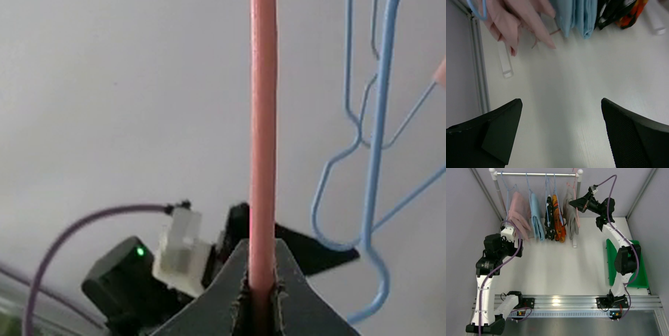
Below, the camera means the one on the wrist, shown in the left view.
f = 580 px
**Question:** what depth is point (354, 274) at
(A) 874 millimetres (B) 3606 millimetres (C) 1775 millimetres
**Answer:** (A) 874 millimetres

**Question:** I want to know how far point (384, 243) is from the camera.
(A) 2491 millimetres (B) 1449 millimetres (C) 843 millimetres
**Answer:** (C) 843 millimetres

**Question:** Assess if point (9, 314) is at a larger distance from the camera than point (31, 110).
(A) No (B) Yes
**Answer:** (B) Yes

